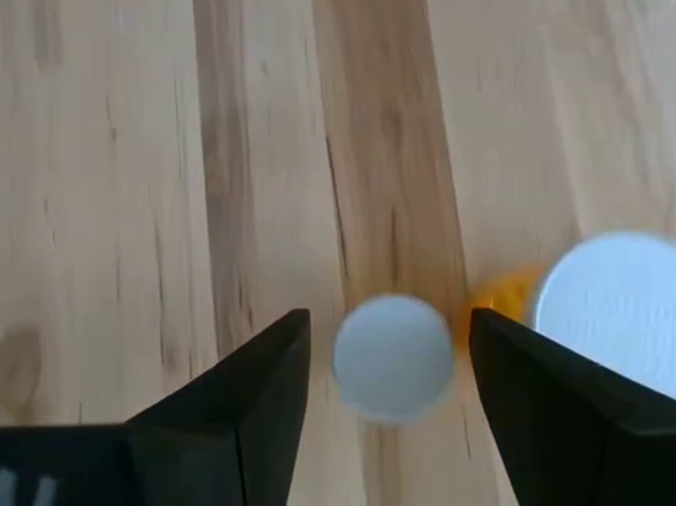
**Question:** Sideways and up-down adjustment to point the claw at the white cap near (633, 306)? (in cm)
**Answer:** Move 5 cm right and 1 cm up.

